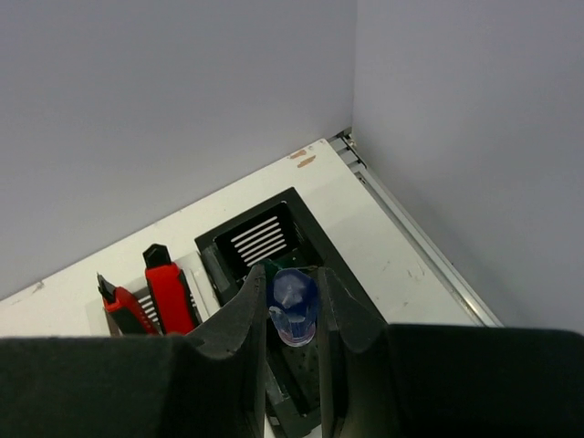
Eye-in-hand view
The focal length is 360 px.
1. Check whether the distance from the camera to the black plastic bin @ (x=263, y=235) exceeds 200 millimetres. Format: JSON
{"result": true}
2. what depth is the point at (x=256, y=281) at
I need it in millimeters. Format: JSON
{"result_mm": 126}
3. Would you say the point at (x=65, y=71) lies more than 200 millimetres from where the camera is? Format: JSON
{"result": true}
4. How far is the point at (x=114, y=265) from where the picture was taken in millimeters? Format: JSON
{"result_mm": 472}
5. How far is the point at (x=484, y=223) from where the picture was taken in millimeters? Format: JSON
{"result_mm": 373}
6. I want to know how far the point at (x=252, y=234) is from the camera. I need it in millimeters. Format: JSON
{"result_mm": 351}
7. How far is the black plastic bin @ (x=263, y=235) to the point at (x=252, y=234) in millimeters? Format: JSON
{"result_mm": 18}
